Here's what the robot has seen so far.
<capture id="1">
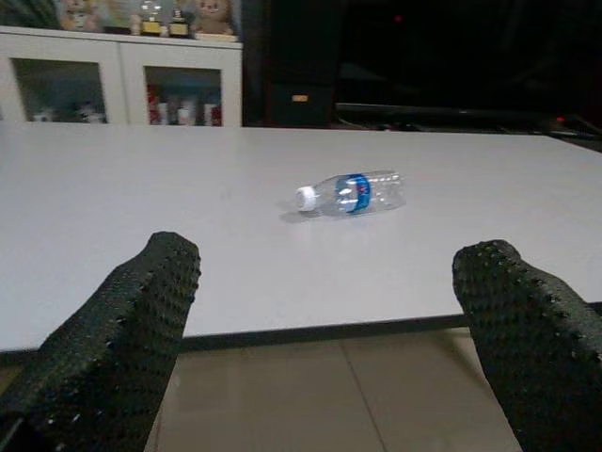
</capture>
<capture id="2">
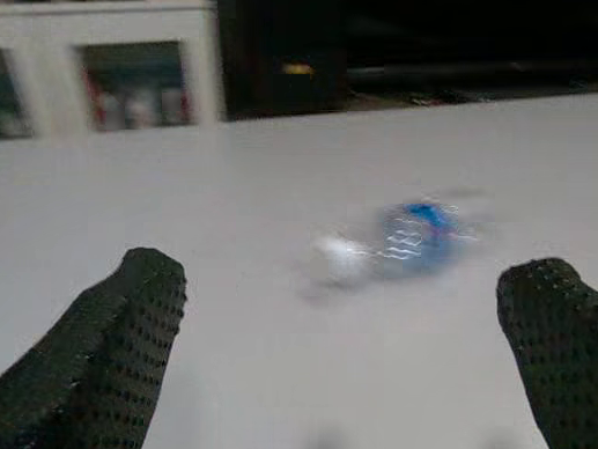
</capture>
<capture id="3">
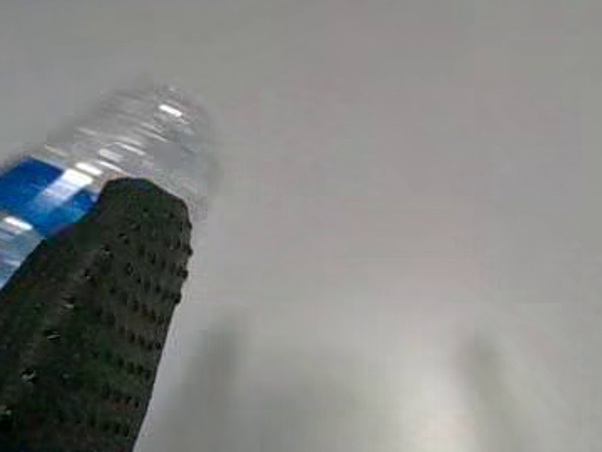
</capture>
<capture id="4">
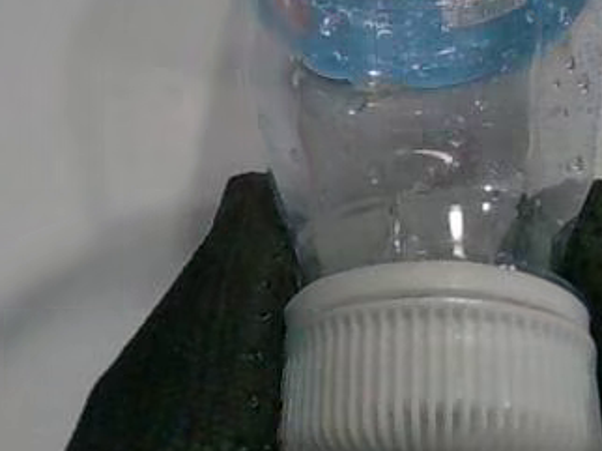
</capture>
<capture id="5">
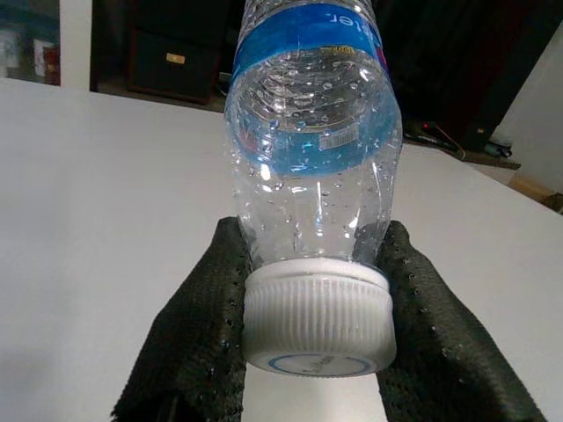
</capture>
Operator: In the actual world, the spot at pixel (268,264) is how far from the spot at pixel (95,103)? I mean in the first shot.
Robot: 1.037 m
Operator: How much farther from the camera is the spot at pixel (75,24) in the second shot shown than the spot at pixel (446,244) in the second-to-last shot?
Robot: 0.889 m
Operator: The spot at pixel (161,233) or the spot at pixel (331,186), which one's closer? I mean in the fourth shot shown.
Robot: the spot at pixel (331,186)
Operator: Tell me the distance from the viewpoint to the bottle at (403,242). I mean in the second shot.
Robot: 0.342 m
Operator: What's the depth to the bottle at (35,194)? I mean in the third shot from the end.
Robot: 0.198 m
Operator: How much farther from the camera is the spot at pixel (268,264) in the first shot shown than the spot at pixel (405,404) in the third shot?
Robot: 0.170 m
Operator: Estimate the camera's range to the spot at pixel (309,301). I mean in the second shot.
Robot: 0.312 m
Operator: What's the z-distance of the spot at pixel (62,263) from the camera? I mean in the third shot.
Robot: 0.078 m
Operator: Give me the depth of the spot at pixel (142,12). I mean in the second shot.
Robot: 0.979 m
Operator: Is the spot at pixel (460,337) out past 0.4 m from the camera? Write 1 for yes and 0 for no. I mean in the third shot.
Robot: 0
